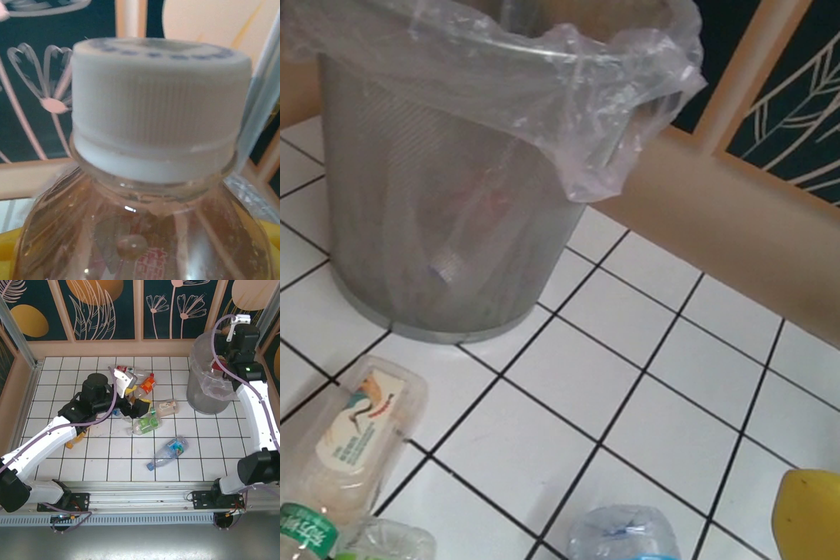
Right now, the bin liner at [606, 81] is 26.2 centimetres from the gripper tips.
